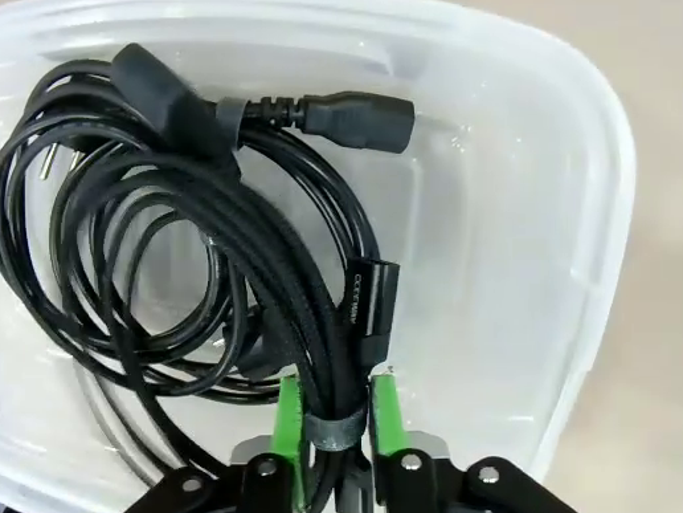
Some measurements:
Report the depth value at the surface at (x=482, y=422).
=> About 0.269 m
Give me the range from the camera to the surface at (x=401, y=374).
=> About 0.261 m
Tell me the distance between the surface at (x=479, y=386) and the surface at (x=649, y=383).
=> About 0.116 m
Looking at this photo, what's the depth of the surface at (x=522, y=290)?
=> About 0.243 m
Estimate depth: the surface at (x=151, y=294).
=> About 0.251 m
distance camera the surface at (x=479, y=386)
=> About 0.262 m
